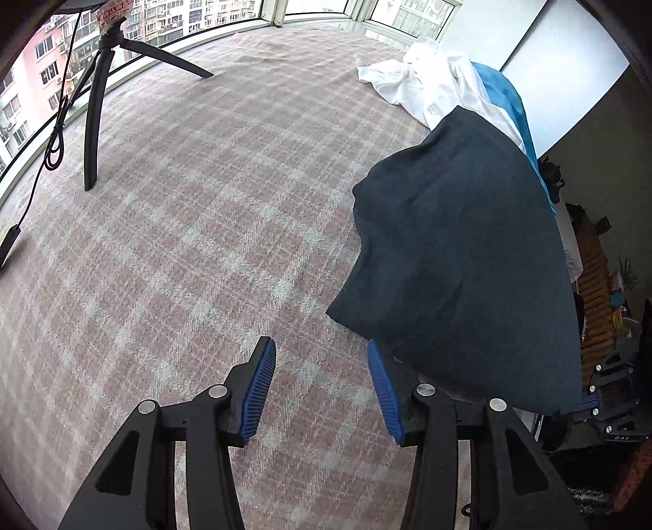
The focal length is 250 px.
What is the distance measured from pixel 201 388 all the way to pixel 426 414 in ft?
0.402

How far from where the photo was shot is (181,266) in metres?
0.148

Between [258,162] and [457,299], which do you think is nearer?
[457,299]

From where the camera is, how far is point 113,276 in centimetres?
13.3

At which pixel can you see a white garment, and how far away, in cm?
[424, 86], 28.0 cm

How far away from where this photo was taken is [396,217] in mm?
163

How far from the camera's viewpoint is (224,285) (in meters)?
0.151

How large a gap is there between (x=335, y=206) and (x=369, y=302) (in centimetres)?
8.6

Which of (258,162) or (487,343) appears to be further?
(258,162)

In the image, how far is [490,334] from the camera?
5.33 inches

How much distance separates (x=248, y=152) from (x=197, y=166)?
0.048 m

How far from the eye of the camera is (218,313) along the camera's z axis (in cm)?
14.5

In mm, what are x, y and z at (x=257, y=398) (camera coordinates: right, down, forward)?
(-23, 43, 79)

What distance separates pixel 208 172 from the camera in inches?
7.14

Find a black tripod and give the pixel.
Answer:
(98, 102)

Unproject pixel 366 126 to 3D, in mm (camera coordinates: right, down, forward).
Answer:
(53, -177, 255)

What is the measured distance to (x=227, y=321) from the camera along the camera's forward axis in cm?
14.5

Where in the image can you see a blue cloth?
(505, 98)

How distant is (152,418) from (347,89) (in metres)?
0.402

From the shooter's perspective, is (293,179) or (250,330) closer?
(250,330)
